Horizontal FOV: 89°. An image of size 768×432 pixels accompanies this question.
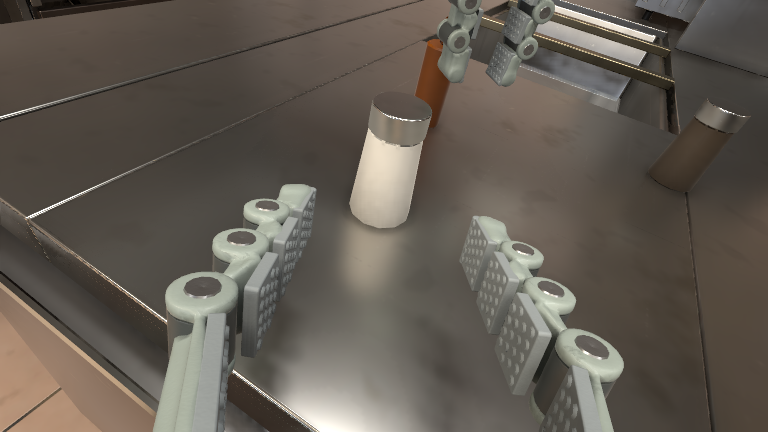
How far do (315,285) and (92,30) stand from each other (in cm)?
37.3

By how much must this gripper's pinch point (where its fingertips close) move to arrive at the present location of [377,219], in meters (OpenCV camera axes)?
(-0.007, -0.009, 0.092)

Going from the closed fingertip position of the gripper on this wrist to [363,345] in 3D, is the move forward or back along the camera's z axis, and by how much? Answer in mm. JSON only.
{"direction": "forward", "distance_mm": 35}

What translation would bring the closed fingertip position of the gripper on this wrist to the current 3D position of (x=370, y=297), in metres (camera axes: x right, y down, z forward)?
(-0.010, 0.032, 0.057)

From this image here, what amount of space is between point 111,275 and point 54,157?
110mm

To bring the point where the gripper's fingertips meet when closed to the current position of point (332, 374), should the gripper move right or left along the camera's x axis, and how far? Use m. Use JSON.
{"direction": "left", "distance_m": 0.025}

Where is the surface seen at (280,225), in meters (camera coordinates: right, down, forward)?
(-0.032, 0.003, 0.123)

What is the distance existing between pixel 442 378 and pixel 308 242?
0.339ft

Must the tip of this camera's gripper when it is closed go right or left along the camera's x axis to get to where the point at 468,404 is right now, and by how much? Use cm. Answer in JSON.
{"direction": "right", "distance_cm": 3.4}

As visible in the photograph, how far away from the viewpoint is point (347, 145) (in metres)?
0.311

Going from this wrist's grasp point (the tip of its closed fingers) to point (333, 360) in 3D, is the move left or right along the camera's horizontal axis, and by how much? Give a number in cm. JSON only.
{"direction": "left", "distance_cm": 2.5}

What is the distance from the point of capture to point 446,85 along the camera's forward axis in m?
0.331

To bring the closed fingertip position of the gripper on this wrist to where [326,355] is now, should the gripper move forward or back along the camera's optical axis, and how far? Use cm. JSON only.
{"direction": "forward", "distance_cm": 2.8}

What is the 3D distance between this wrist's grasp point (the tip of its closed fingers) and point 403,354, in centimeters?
6.5

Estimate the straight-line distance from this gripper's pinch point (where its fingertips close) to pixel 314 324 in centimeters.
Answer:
6.7

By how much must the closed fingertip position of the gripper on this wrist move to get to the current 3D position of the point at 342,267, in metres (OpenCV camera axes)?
(-0.026, 0.018, 0.068)

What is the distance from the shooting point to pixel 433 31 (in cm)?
58.7

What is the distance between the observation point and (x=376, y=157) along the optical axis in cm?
21.8

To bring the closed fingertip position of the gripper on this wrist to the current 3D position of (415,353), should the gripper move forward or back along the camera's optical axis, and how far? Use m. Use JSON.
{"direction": "forward", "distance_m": 0.037}

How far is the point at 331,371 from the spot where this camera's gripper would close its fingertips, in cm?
6.7
